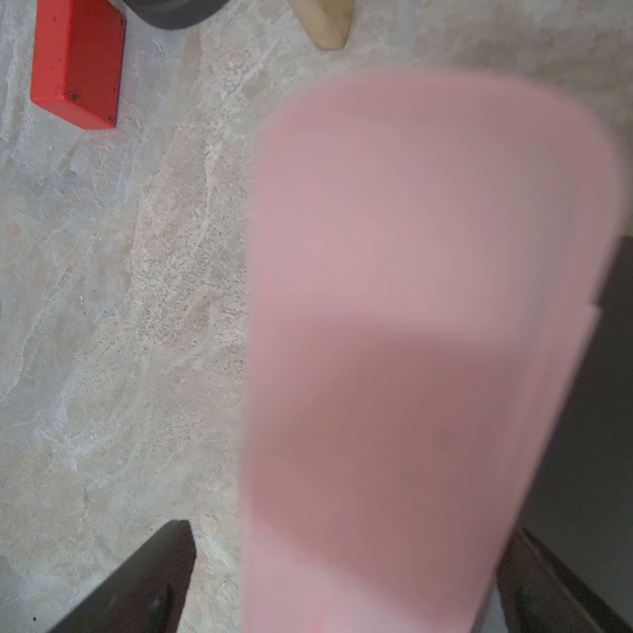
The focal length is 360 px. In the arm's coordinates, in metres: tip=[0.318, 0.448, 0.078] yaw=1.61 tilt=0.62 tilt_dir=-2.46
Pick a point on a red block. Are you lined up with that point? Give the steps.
Red block: pixel (80, 27)
Spot straight below the gripper: (399, 468)
Offset right in the picture ≈ -0.160 m
Offset up in the picture ≈ 0.199 m
Picture right, in the arm's axes = (cos(yaw), sin(yaw)) = (cos(1.61), sin(1.61)) = (-0.039, 0.999)
Picture up, in the arm's axes = (-sin(yaw), cos(yaw)) = (-0.999, -0.039)
Move = offset right × picture right + offset up × picture up = -0.160 × (-0.039, 0.999) + 0.199 × (-0.999, -0.039) = (-0.193, -0.168) m
Goal = tip + move = (0.318, 0.448) + (-0.193, -0.168) = (0.125, 0.280) m
Distance to move = √((-0.193)² + (-0.168)²) = 0.256 m
Lined up (within 0.02 m)? 0.256 ≥ 0.02, so no
